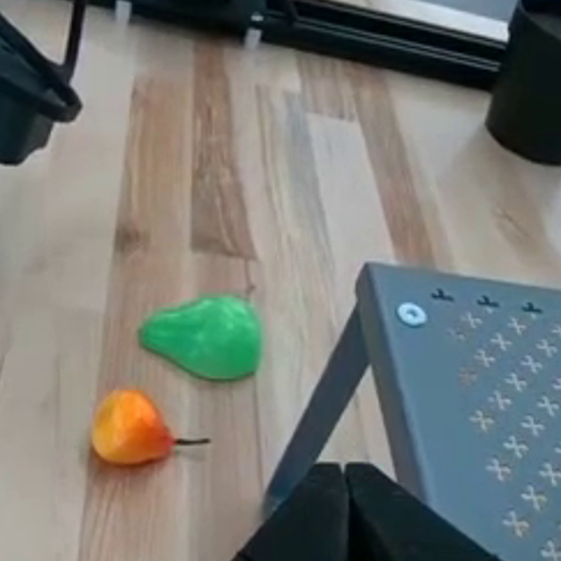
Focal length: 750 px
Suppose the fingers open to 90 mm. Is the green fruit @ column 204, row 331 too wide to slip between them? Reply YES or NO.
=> NO.
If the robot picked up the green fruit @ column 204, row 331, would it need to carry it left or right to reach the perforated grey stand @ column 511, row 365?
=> Right.
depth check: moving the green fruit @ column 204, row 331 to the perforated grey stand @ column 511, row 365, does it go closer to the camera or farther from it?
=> Closer.
